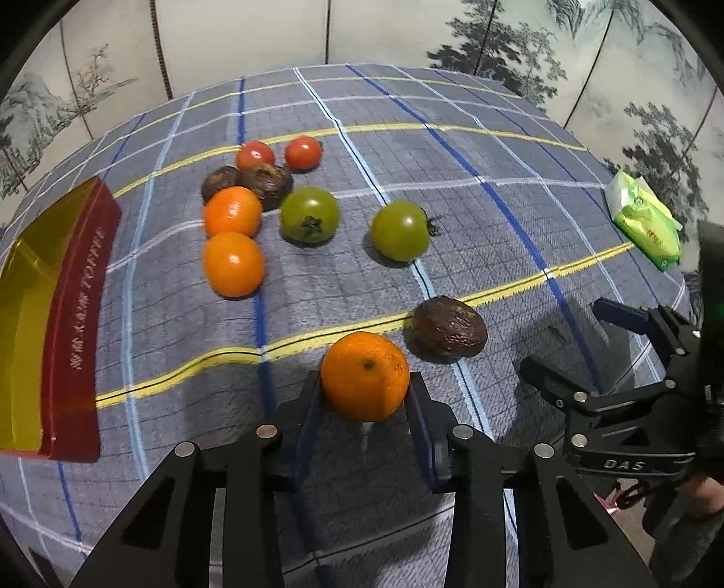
Q1. Is the dark wrinkled fruit at x=449, y=332 farther from the camera than point x=370, y=401, or is it the other way around?
1: the dark wrinkled fruit at x=449, y=332
2: point x=370, y=401
A1. 1: the dark wrinkled fruit at x=449, y=332

Q2. Depth to point x=584, y=323, please.
1: 35.8 cm
2: 16.5 cm
3: 7.6 cm
A2. 2: 16.5 cm

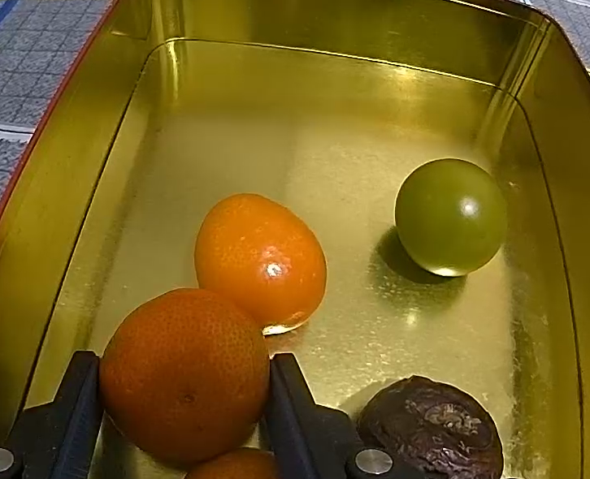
Q3. Is point x=180, y=279 farther from the camera than point x=319, y=45, or is it the other way around?
1: point x=180, y=279
2: point x=319, y=45
A3. 2: point x=319, y=45

Q4. Depth to point x=14, y=280, please.
1: 10.8 cm
2: 38.8 cm
3: 16.5 cm
4: 25.3 cm
A4. 1: 10.8 cm

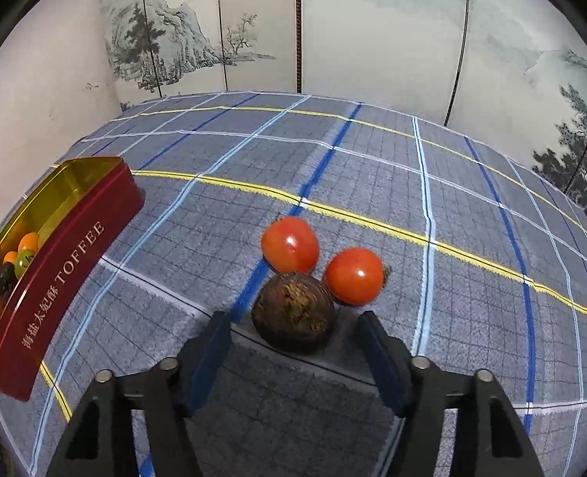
Q5. Is the dark brown fruit at x=293, y=312 farther from the camera than point x=323, y=157, or is it the other way around?
1: point x=323, y=157
2: the dark brown fruit at x=293, y=312
A5. 1: point x=323, y=157

Q6. Depth to the blue checked tablecloth at x=431, y=184, please.
1: 21.0 cm
2: 9.8 cm
A6. 1: 21.0 cm

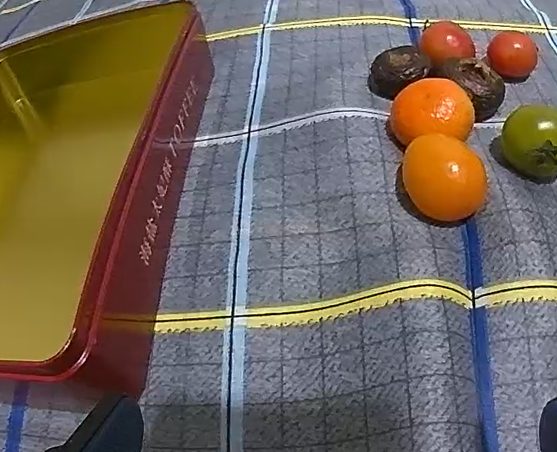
Q7. Is point x=230, y=111 farther from the camera than point x=121, y=308, or is it the other way around?
1: point x=230, y=111
2: point x=121, y=308
A7. 1: point x=230, y=111

Q8. Depth to the empty red tin at x=154, y=230, please.
1: 19.9 cm
2: 5.5 cm
3: 37.7 cm
4: 10.5 cm
A8. 1: 19.9 cm

